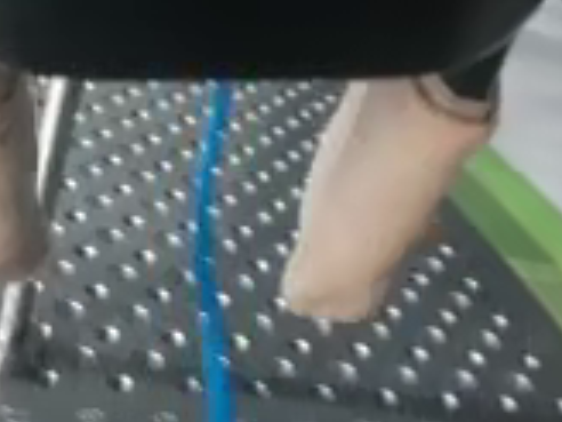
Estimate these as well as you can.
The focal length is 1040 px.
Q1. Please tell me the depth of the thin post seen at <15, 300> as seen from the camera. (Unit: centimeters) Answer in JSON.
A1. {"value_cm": 26.5}

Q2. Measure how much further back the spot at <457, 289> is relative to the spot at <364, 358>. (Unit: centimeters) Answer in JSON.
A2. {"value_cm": 5.4}

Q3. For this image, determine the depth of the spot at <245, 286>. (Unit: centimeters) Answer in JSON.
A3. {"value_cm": 34.5}

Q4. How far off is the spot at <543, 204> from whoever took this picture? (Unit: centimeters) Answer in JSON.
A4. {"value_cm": 46.8}

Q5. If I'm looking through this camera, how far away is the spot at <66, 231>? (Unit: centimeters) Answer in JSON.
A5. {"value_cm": 33.4}

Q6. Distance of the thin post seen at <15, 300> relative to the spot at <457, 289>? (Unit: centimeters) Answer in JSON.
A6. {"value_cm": 17.4}

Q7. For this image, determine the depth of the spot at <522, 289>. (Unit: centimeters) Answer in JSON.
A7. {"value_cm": 39.6}

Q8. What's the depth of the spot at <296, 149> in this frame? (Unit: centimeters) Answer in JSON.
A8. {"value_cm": 44.1}

